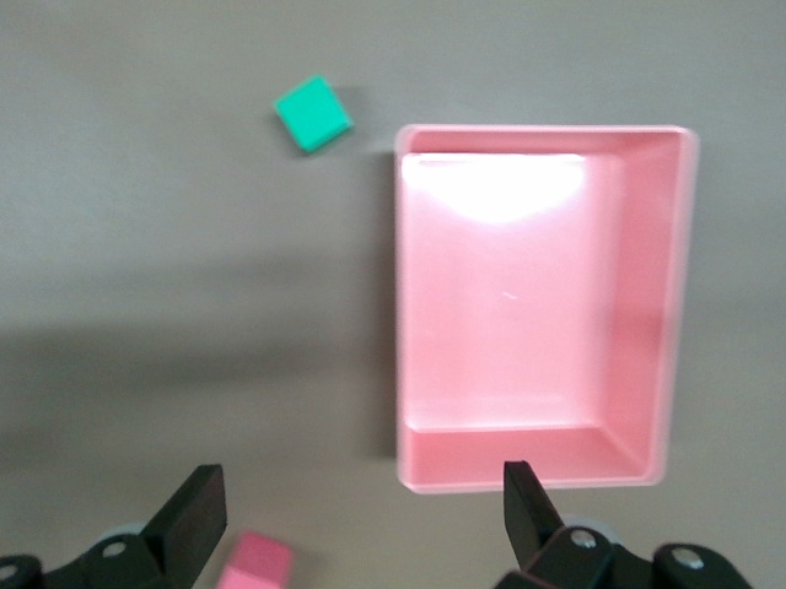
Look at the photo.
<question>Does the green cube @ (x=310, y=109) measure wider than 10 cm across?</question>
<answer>no</answer>
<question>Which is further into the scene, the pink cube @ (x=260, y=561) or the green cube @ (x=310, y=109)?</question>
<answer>The farther one is the pink cube.</answer>
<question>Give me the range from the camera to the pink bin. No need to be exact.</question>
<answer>Looks like 50 cm.</answer>
